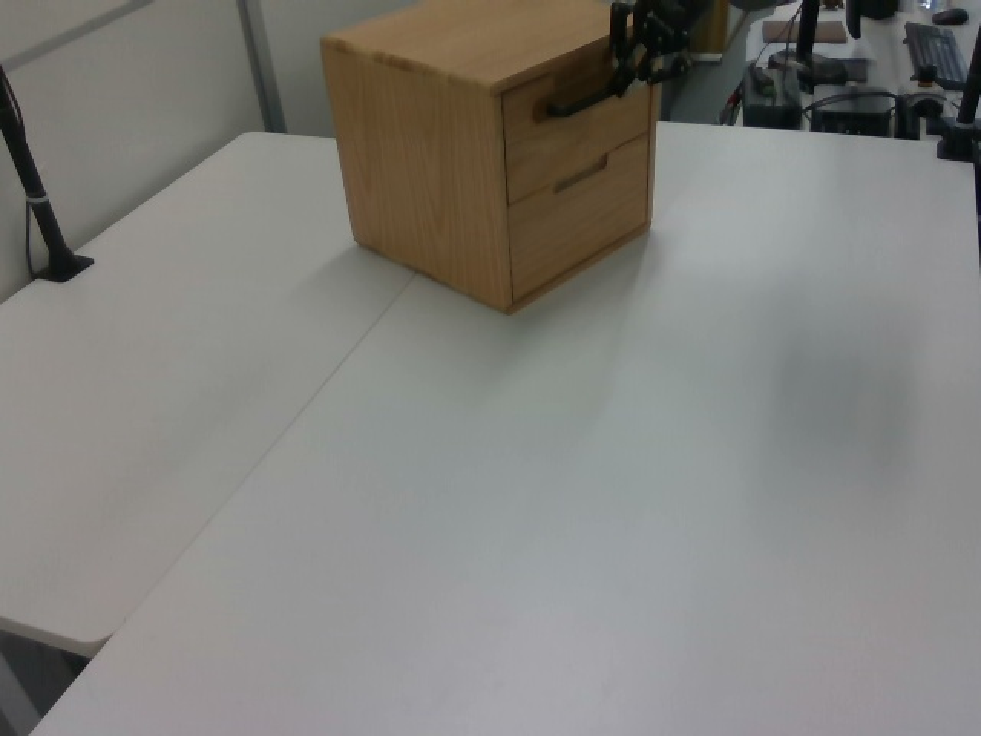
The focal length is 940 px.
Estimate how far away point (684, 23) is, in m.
1.135
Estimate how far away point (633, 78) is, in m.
1.227
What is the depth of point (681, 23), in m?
1.134
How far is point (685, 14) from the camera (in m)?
1.124
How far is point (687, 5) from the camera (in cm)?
111.4
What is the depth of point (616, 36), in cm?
120.4
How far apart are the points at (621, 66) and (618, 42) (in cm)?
3.1
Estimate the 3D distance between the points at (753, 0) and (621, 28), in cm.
26.5
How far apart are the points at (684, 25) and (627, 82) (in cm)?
11.5
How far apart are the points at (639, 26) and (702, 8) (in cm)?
8.4
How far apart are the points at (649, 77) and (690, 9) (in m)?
0.109
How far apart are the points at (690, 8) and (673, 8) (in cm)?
2.0
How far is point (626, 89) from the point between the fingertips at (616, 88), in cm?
1.9
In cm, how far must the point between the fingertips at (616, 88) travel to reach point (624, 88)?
2.1
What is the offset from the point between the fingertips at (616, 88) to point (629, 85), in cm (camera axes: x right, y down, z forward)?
1.3, 0.2, -2.0
